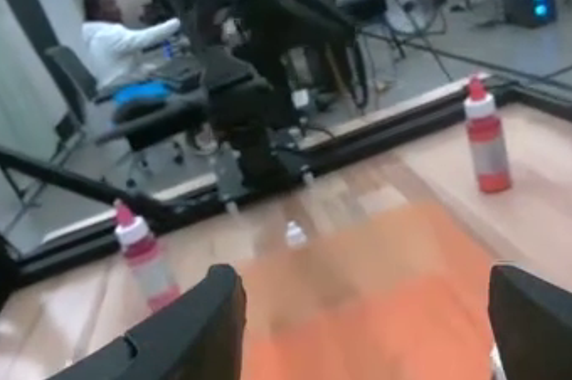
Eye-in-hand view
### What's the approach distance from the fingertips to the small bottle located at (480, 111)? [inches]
Close to 16.3 in.

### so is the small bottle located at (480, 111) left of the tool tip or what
no

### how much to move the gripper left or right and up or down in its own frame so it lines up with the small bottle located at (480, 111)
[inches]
Move the gripper 5.6 in right and 2.1 in down.

